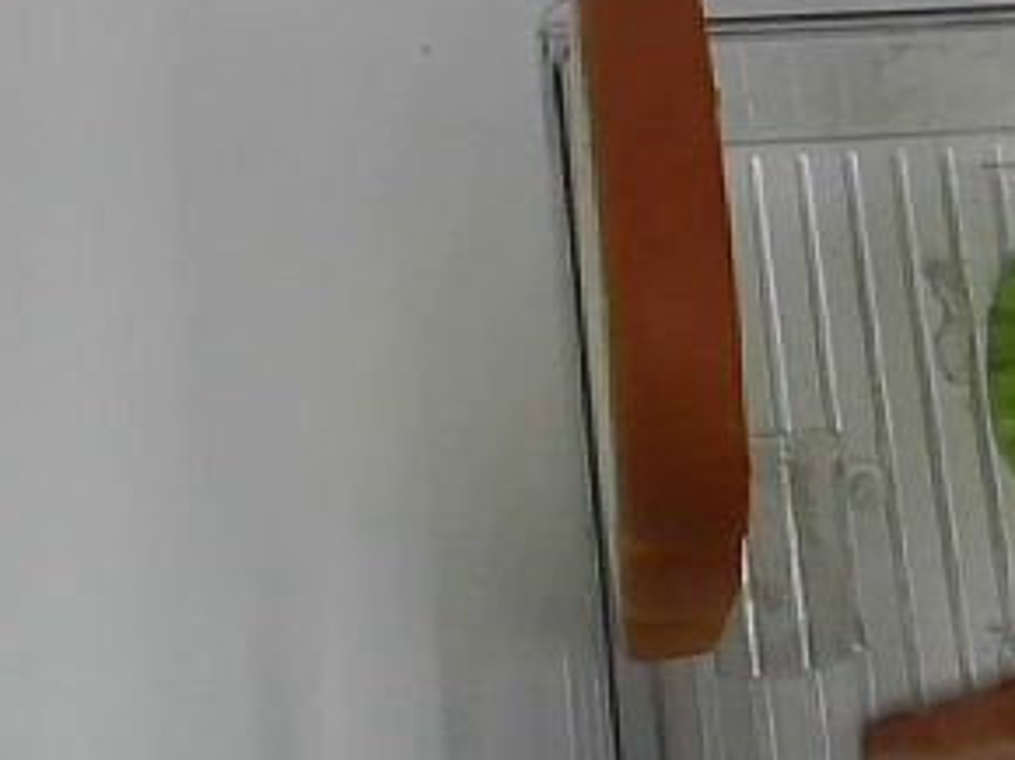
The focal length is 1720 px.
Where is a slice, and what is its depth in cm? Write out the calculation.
Pixel: (645, 57)
Opposite edges: (608, 301), (734, 292)
Span in pixels = sqrt((734 - 608)^2 + (301 - 292)^2) = 126 px
Actual span: about 1.8 cm
Distance from the camera = focal length * actual span / span in pixels = 1720 * 1.8 / 126 = 24.6 cm
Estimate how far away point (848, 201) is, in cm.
38.8
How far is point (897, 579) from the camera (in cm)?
36.8
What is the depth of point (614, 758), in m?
0.355
